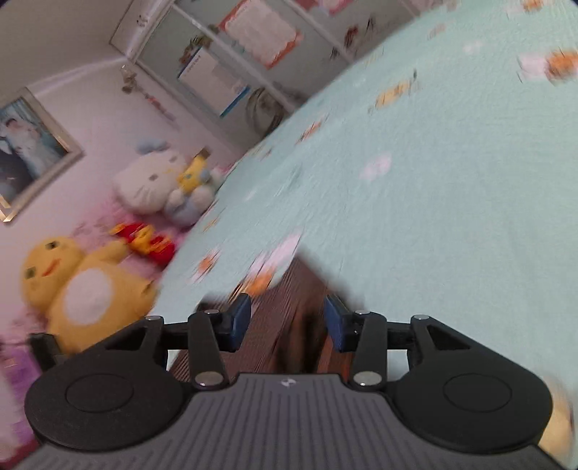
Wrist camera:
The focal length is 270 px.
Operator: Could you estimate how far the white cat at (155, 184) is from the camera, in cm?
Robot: 126.8 centimeters
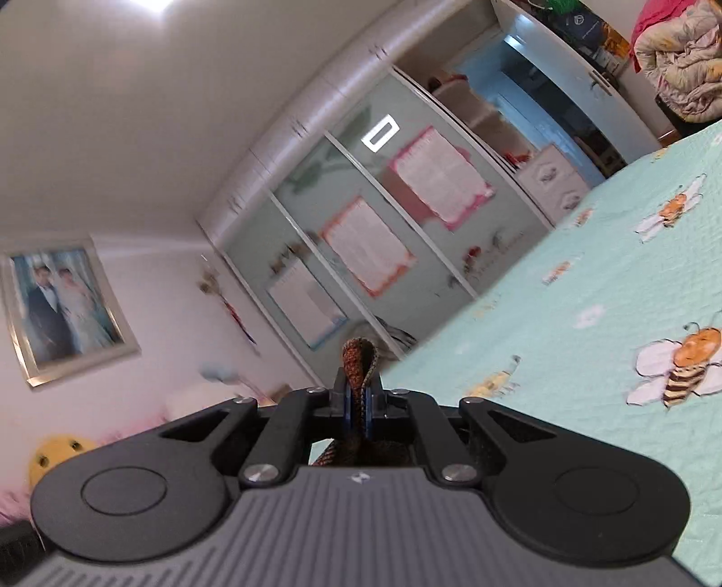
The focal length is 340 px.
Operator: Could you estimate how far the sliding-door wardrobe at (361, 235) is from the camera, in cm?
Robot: 233.7 centimeters
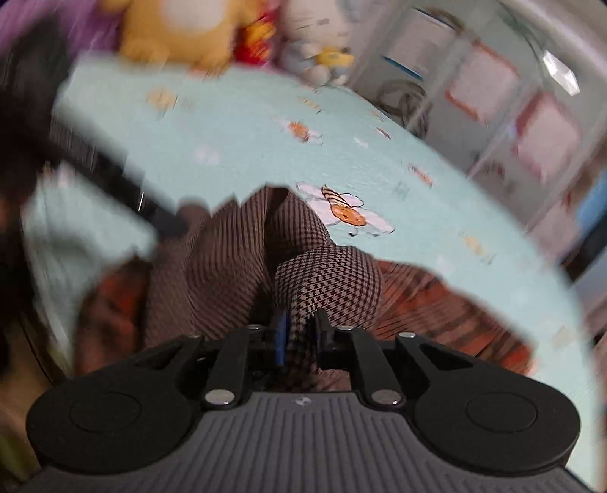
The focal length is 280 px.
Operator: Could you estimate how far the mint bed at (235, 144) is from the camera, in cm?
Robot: 50.7 centimeters
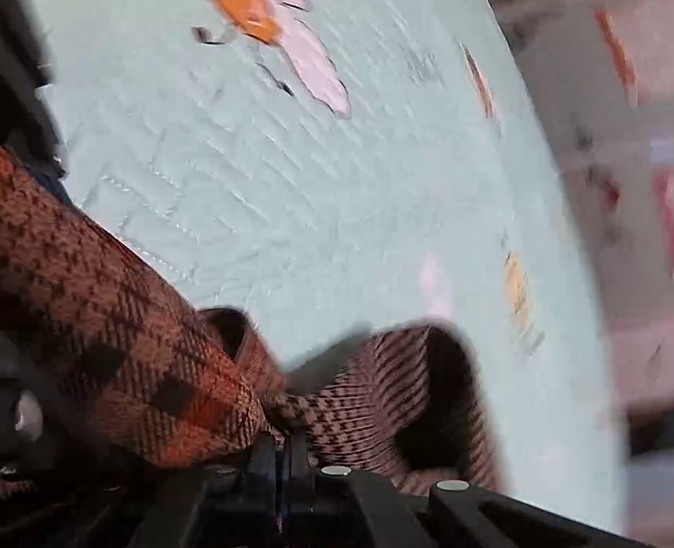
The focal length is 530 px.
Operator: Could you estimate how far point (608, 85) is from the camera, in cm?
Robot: 187.6 centimeters
